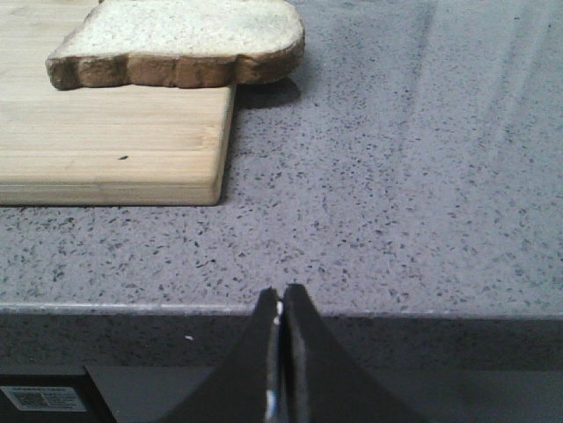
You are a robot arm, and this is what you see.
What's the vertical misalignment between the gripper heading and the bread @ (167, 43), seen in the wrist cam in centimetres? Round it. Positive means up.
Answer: +7
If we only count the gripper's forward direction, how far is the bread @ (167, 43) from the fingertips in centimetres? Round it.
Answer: 16
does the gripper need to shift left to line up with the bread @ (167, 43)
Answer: Yes.
